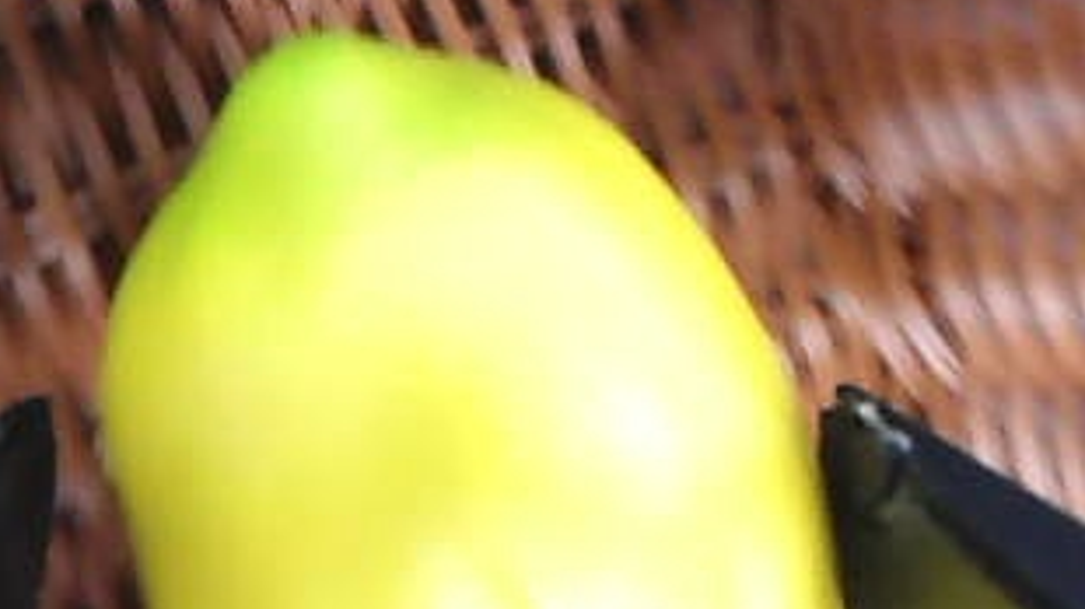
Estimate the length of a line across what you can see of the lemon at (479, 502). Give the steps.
Real span ≈ 5.4 cm
Endpoints: (145, 592), (804, 415)
Apparent span = √((804 − 145)² + (592 − 415)²) = 682 px
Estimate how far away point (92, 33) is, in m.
0.162
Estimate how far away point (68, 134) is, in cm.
16.2
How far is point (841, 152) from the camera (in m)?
0.177
